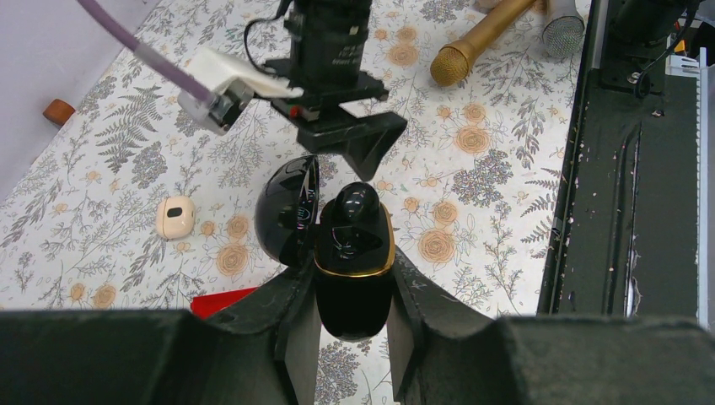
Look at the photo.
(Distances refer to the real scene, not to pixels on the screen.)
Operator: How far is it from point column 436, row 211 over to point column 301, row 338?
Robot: 13.7 inches
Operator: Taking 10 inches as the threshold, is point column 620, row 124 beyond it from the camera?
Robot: Yes
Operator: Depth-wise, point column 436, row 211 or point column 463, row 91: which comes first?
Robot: Point column 436, row 211
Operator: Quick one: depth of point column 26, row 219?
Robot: 19.2 inches
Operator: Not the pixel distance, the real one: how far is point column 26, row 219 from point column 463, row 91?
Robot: 24.3 inches
